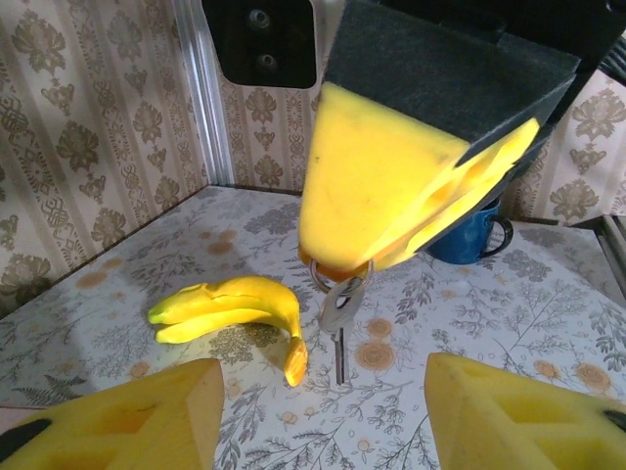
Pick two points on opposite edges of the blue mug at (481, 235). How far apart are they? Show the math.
True size ≈ 9.9 cm
Endpoints: (442, 260), (507, 219)
Size in pixels = √((507 - 442)² + (260 - 219)²) = 77 px
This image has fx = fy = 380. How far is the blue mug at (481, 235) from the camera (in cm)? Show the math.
Depth = focal length · true size / size in pixels = 380 · 9.9 / 77 = 48.9 cm
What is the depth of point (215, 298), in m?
0.39
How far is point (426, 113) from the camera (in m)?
0.08
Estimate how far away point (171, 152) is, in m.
0.73
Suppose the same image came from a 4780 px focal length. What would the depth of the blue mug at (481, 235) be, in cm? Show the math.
Depth = focal length · true size / size in pixels = 4780 · 9.9 / 77 = 614.6 cm
